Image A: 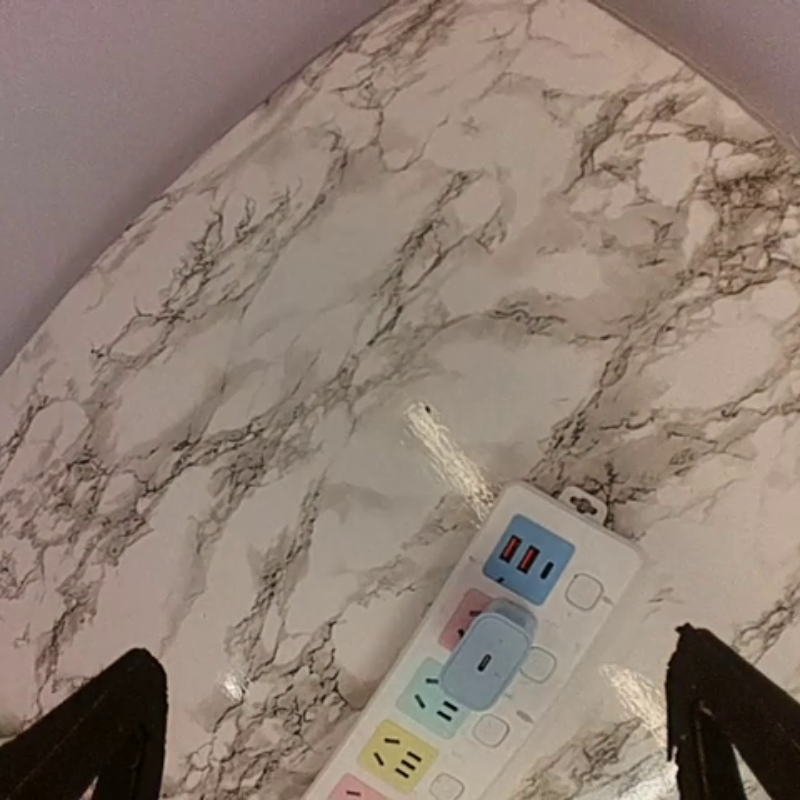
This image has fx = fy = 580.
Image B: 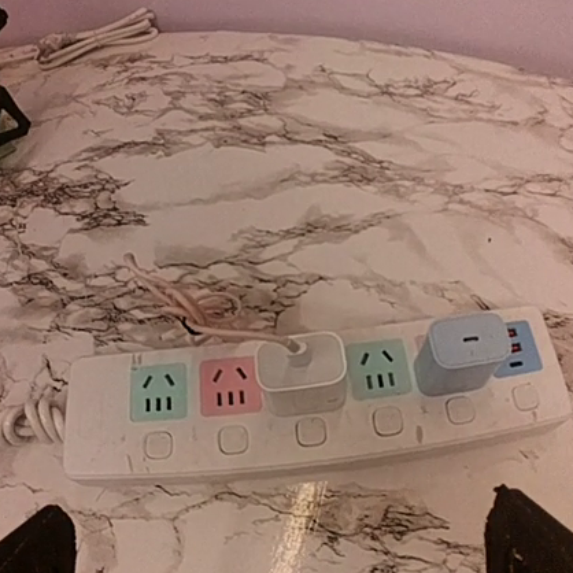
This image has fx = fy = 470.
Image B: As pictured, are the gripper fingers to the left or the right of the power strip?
right
